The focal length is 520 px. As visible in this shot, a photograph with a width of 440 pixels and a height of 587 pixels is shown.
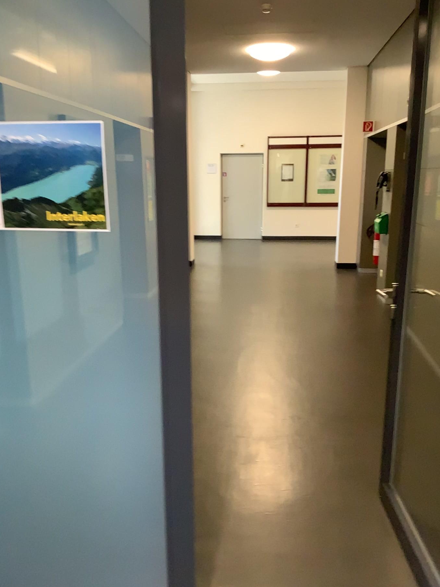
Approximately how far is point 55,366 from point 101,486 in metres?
0.42

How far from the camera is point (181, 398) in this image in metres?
1.50

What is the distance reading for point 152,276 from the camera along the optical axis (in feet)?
4.70

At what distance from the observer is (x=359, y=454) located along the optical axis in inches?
116

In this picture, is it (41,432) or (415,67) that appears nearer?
(41,432)

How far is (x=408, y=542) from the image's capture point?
2210 millimetres

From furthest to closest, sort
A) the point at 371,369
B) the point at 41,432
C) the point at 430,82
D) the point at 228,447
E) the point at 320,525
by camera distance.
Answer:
the point at 371,369, the point at 228,447, the point at 320,525, the point at 430,82, the point at 41,432

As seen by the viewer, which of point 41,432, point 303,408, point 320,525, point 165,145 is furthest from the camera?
point 303,408

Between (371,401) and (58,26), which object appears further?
(371,401)

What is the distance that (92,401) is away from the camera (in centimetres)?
160

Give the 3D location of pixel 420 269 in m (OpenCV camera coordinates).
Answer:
(0.89, -0.11, 2.29)

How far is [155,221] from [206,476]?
5.90 feet

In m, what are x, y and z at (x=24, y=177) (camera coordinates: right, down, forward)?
(-0.55, -0.33, 1.46)

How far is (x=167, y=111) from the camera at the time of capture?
134cm

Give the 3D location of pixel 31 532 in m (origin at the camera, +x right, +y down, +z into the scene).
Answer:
(-0.64, 0.80, 1.75)

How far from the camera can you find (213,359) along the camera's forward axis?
438cm

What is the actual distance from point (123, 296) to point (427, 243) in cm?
142

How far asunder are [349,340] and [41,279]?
383cm

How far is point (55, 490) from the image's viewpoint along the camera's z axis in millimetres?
1687

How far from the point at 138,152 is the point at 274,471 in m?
1.99

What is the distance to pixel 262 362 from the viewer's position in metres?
4.34

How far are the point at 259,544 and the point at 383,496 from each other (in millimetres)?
697

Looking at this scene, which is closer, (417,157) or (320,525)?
(417,157)
